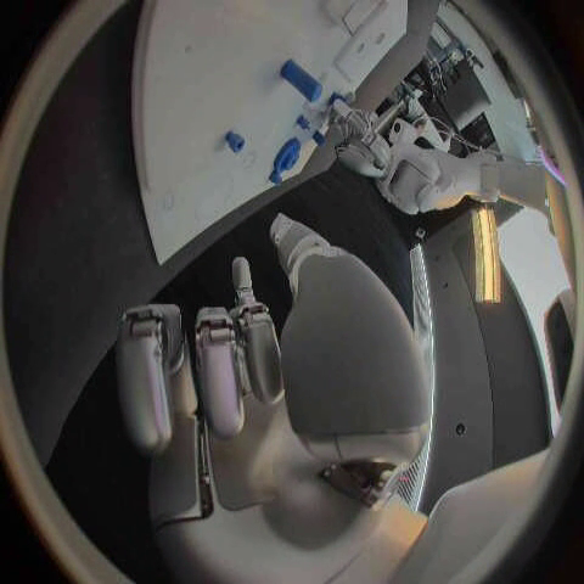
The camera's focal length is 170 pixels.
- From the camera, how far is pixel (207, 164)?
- 13.3 centimetres
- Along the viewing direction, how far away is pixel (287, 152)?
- 23.7 centimetres
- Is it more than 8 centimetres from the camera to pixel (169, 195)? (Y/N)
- Y
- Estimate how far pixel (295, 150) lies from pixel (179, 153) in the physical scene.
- 21.1 centimetres
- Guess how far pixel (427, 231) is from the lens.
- 221.0 centimetres
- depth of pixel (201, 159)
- 12.0 centimetres
